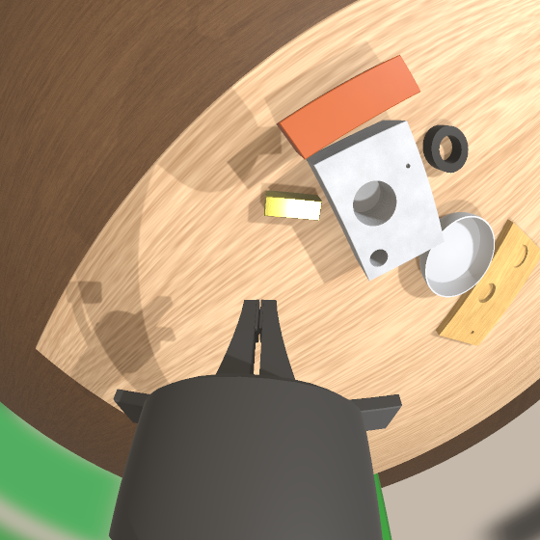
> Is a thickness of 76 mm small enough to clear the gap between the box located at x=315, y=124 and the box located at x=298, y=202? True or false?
false
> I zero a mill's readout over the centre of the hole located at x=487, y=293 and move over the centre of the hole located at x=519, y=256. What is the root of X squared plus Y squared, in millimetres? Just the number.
82
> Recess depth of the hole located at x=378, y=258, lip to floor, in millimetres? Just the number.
26
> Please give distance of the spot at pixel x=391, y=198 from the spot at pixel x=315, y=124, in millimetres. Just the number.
107
